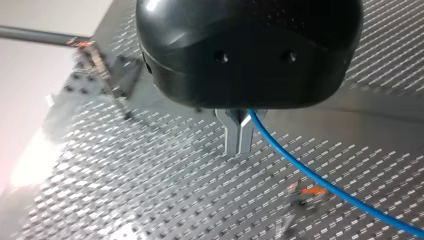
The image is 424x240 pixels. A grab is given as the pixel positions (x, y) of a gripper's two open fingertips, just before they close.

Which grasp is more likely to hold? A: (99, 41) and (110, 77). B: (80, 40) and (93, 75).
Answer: B

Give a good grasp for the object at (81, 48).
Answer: [[76, 64], [103, 54]]

